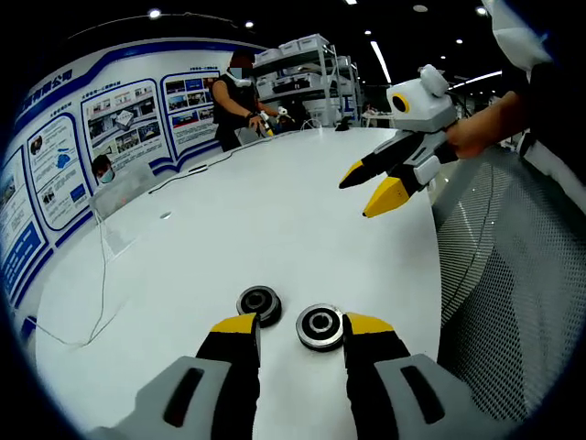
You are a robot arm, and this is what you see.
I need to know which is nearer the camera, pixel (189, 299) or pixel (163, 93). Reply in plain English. The closer one is pixel (189, 299).
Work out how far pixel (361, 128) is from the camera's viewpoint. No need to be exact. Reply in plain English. 1.36 metres from the camera.
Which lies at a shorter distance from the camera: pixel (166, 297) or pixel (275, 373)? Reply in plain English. Pixel (275, 373), by the look of it.
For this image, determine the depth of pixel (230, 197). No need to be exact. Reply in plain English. The depth is 0.46 metres.
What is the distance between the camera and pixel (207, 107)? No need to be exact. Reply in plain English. Pixel (207, 107) sits about 2.01 metres away.
